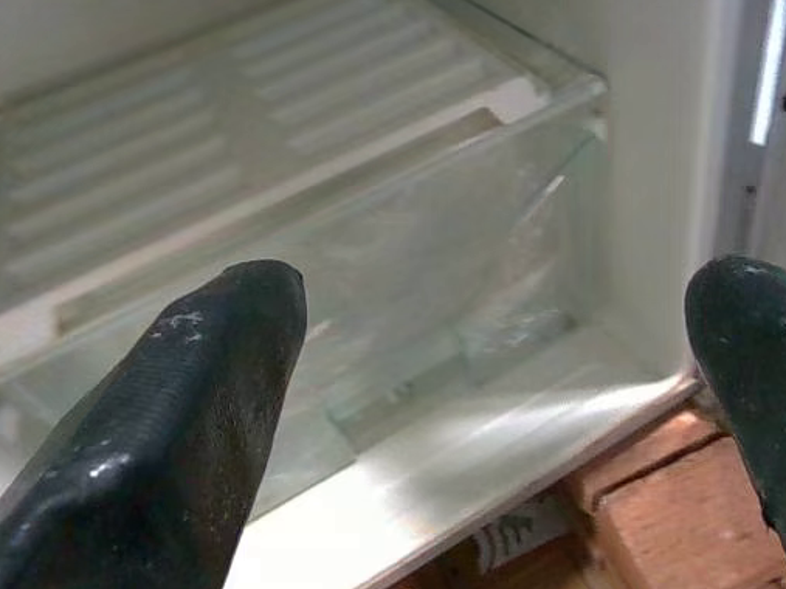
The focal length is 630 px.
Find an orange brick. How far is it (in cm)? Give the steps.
Position in the image: (687, 430)
Edge pixels: (573, 498), (703, 418)
Size in pixels = sqrt((703 - 573)^2 + (498 - 418)^2) = 153 px
Real size: about 12.1 cm
Distance = focal length * real size / size in pixels = 630 * 12.1 / 153 = 49.8 cm
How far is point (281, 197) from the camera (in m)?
0.309
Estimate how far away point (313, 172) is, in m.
0.312
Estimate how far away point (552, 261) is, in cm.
46.3
